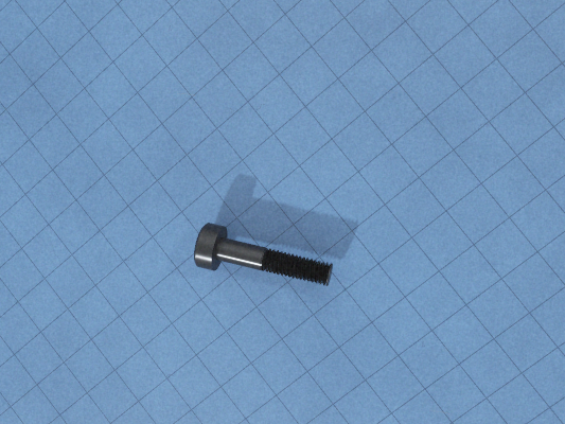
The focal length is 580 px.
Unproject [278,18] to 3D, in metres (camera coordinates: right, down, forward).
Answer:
(-0.002, -0.080, 0.246)

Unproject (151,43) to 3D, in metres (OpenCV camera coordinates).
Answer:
(-0.057, -0.072, 0.256)

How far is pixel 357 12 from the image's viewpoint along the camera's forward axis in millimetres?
239

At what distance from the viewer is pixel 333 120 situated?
24.3 centimetres

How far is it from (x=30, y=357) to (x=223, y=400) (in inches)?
3.65

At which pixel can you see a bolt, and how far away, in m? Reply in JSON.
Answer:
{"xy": [254, 257], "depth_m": 0.236}

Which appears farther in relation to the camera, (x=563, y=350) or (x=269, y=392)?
(x=269, y=392)

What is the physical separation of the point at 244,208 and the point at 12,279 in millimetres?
114

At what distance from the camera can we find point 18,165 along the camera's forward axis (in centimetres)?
26.9

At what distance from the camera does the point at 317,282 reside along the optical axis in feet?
0.774

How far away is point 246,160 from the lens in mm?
250

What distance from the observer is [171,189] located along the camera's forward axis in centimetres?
25.6

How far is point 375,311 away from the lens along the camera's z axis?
242mm

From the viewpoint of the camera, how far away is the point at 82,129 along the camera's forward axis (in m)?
0.263

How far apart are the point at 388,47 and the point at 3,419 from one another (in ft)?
0.790

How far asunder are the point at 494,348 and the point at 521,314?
0.057 feet
